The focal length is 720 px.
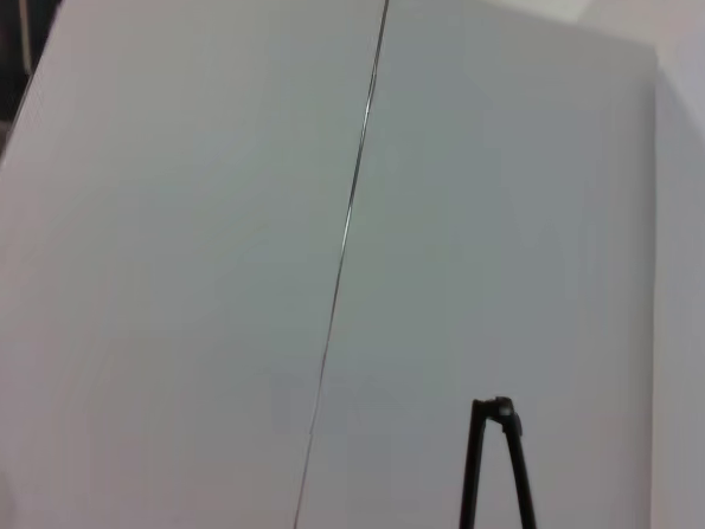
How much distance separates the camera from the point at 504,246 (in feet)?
2.416

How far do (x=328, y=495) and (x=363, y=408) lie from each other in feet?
0.272

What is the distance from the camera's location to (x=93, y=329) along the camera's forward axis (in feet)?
2.113

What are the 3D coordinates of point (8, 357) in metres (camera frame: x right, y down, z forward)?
(-0.293, 0.080, 0.618)

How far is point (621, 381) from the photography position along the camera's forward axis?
2.387 feet

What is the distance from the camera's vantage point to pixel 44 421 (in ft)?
2.011

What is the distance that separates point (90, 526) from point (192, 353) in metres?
0.163

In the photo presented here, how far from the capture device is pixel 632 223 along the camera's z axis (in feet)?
2.523

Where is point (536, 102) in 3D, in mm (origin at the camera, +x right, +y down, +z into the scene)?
(196, -173, 770)

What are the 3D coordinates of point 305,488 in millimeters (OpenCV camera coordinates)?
(-43, 203, 653)

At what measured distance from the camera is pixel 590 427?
71.0cm

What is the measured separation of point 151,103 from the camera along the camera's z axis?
0.672 metres

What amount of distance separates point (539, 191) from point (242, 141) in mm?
313

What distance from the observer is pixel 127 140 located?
68.0cm

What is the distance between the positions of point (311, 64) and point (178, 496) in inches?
16.64

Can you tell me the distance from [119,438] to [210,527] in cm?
11.1

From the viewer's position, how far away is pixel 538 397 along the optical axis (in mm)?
709

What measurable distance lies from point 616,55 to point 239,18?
415 millimetres
